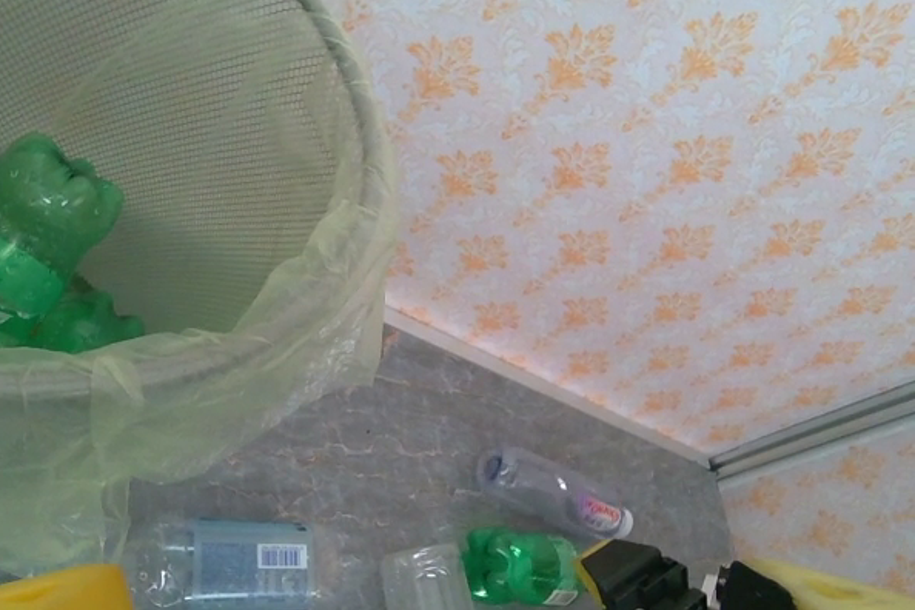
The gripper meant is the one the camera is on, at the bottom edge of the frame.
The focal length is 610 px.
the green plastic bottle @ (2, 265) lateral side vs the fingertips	left
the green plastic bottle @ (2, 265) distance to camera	309 millimeters
